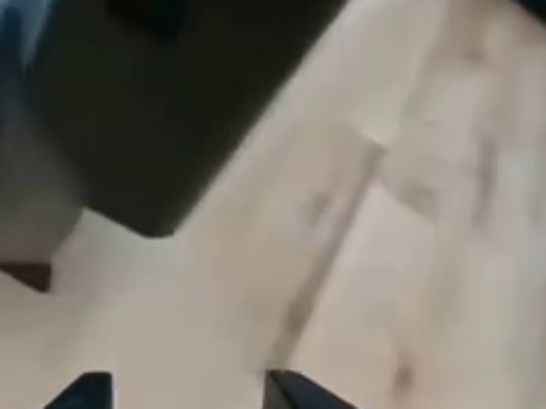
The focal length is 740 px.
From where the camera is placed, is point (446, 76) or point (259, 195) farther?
point (446, 76)

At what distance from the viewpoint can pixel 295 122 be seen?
423 millimetres

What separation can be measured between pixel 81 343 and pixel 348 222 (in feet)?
0.574

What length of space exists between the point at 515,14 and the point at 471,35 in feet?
0.314

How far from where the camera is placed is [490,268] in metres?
0.438

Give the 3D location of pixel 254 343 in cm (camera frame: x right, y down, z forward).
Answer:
(-0.8, 5.8, 30.8)

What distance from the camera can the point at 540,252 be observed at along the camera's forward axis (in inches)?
18.80

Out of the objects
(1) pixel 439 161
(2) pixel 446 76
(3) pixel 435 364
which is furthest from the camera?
(2) pixel 446 76

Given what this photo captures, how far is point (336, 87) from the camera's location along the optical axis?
1.539 feet

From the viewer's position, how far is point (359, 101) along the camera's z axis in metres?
0.473

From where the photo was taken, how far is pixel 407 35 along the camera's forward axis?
1.848ft

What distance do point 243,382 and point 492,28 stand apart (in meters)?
0.452

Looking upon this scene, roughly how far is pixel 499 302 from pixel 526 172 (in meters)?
0.137

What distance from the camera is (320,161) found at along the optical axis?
0.413m

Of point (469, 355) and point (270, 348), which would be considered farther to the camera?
point (469, 355)

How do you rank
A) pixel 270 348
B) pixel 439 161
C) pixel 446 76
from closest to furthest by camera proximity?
pixel 270 348, pixel 439 161, pixel 446 76

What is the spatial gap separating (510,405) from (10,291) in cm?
24.8

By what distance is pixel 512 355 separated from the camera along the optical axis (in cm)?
40.0

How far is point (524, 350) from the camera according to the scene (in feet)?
1.341

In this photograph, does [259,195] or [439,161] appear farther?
[439,161]

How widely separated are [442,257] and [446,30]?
0.795ft

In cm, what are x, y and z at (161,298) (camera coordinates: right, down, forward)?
(-4.5, 3.8, 29.5)

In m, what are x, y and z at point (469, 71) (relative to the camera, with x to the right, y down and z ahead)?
(0.135, -0.092, 0.578)
